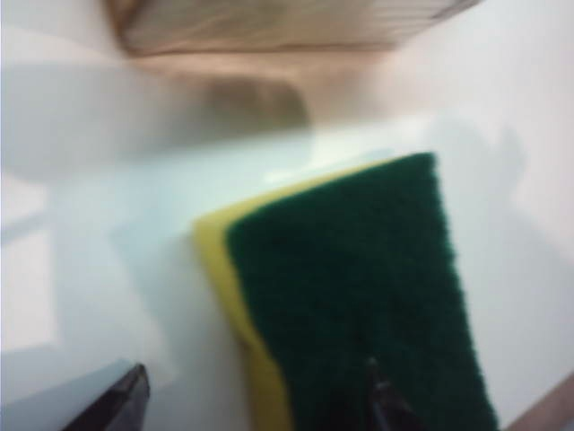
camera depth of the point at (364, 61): 14.3 centimetres
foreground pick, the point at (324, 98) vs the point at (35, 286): the point at (35, 286)
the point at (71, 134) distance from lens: 9.9 centimetres
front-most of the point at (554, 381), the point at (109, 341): the point at (109, 341)
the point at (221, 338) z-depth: 11.7 centimetres
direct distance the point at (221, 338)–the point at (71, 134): 6.7 centimetres
